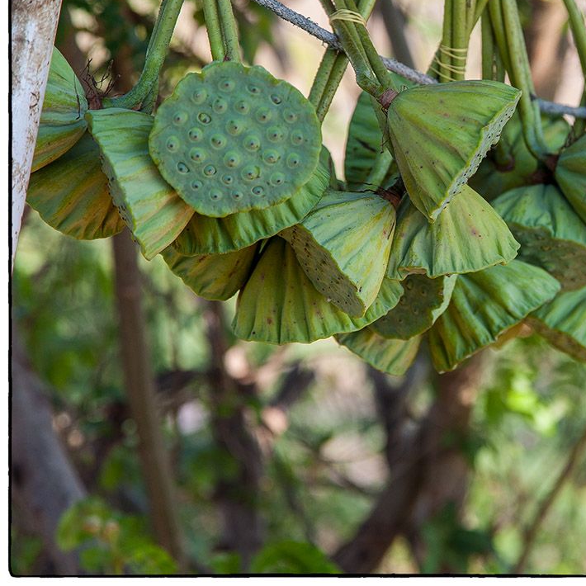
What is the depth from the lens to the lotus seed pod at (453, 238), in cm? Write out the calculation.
Opposite edges: (388, 270), (518, 244)
True size parallel to the image plane ~ 7.7 cm
Apparent size = sqrt((518 - 388)**2 + (270 - 244)**2) = 133 px
Focal length ~ 2790 px
Depth = focal length * true size / apparent size = 2790 * 7.7 / 133 = 161.5 cm
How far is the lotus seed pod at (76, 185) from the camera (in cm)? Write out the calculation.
Opposite edges: (84, 134), (118, 233)
True size parallel to the image plane ~ 6.1 cm
Apparent size = sqrt((118 - 84)**2 + (233 - 134)**2) = 105 px
Depth = focal length * true size / apparent size = 2790 * 6.1 / 105 = 162.1 cm
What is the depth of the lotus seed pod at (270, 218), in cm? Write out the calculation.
Opposite edges: (174, 247), (331, 164)
True size parallel to the image plane ~ 10.2 cm
Apparent size = sqrt((331 - 174)**2 + (247 - 164)**2) = 178 px
Depth = focal length * true size / apparent size = 2790 * 10.2 / 178 = 159.9 cm
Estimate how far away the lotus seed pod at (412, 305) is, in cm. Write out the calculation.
Opposite edges: (371, 328), (457, 276)
True size parallel to the image plane ~ 6.0 cm
Apparent size = sqrt((457 - 371)**2 + (328 - 276)**2) = 100 px
Depth = focal length * true size / apparent size = 2790 * 6.0 / 100 = 167.4 cm
